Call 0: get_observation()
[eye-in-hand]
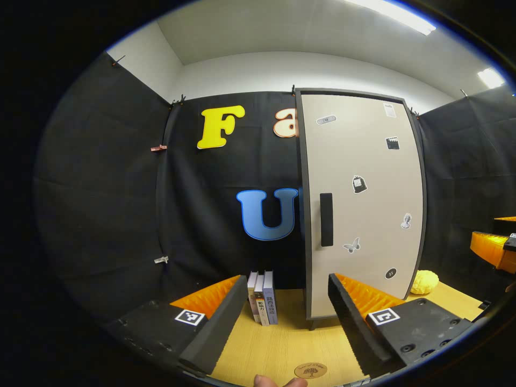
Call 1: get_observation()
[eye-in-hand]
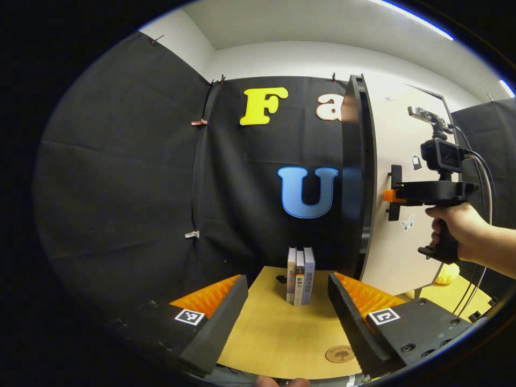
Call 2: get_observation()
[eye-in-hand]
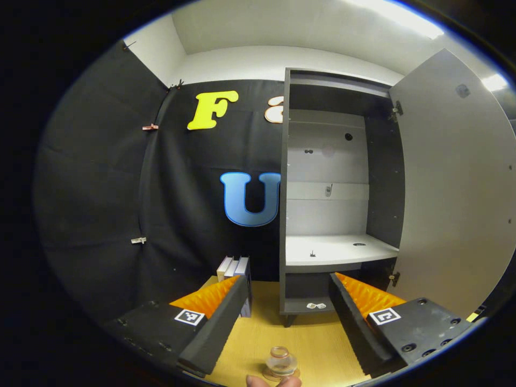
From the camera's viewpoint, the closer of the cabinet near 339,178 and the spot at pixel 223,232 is the cabinet near 339,178.
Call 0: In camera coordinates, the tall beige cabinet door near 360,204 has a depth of thirty-nine centimetres.
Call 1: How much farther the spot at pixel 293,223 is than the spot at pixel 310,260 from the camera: thirty-seven centimetres.
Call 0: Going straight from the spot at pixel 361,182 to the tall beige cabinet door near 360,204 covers seven centimetres.
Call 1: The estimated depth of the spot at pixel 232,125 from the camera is ninety-seven centimetres.
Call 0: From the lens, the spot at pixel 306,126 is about forty-three centimetres away.
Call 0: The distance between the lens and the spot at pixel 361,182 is thirty-nine centimetres.
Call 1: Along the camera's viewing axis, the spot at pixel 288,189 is ninety-two centimetres out.
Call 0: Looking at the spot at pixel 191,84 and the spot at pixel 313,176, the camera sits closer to the spot at pixel 313,176.
